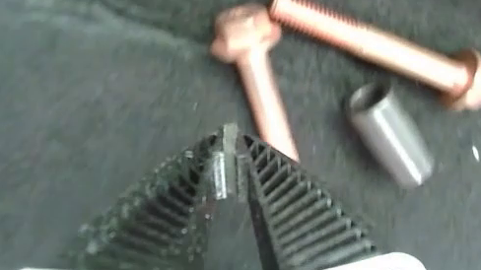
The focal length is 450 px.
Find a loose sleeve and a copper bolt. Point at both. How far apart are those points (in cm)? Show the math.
Loose sleeve: pixel (391, 134), depth ≈ 12.8 cm
Copper bolt: pixel (255, 72), depth ≈ 12.3 cm
Gap across the image ≈ 4.3 cm
Depth gap = 12.8 − 12.3 = 0.5 cm
Straight-line distance = √(gap across the image² + depth gap²) = √(4.3² + 0.5²) = 4.3 cm
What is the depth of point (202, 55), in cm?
12.9
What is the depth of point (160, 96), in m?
0.132
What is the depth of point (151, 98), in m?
0.132
